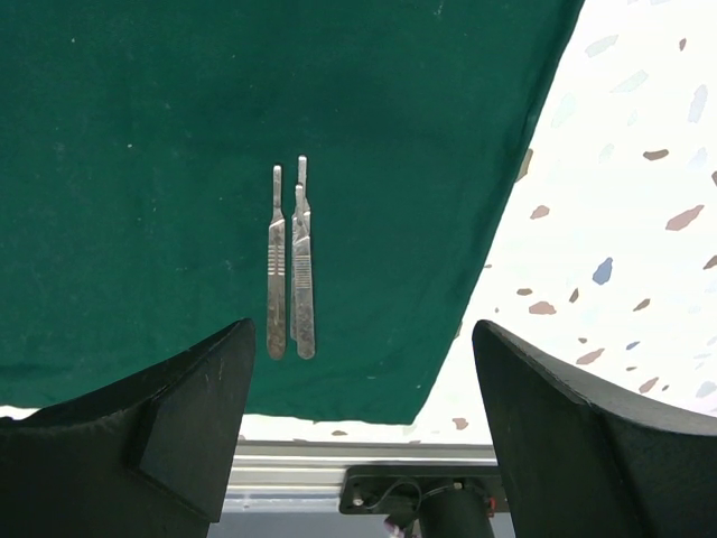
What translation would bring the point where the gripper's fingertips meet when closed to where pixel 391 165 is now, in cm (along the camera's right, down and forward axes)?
(1.3, -7.3, 7.1)

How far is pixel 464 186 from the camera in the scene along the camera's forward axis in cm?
23.1

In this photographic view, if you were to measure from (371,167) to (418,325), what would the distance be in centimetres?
11.4

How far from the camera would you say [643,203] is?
25.1cm

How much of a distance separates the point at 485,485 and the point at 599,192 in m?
0.30

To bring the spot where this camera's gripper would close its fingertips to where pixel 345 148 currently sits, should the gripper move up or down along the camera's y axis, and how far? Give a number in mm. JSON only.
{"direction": "up", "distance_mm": 79}

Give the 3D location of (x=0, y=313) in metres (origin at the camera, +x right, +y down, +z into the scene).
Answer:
(-0.211, 0.021, 0.250)

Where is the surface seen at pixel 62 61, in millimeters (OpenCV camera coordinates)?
(-125, -88, 179)

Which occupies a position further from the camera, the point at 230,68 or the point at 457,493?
the point at 457,493

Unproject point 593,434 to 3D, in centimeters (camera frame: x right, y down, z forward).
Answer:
(3.6, 2.5, 7.0)

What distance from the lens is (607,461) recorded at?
6.6 centimetres

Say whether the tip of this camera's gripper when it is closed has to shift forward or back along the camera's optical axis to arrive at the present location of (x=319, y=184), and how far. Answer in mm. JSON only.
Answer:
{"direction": "forward", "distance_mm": 74}

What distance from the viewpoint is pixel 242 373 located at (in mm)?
133

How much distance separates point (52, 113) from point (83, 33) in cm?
3.9

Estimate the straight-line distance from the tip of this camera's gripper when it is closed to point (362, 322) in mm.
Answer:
133

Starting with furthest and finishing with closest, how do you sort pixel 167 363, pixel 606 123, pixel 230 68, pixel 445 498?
pixel 445 498
pixel 606 123
pixel 230 68
pixel 167 363

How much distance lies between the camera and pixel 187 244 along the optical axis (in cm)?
23.6

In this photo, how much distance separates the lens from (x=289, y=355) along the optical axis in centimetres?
29.4

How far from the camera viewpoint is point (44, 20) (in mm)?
170

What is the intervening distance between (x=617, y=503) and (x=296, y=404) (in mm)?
279

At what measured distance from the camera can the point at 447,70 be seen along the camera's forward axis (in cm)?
19.6

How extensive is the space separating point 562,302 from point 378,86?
188 millimetres

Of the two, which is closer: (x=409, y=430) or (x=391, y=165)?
(x=391, y=165)

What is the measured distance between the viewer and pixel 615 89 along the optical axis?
0.21 m

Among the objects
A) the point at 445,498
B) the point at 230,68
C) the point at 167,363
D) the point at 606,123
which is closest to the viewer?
the point at 167,363

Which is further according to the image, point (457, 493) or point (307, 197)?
point (457, 493)

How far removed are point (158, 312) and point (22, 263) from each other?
0.07m
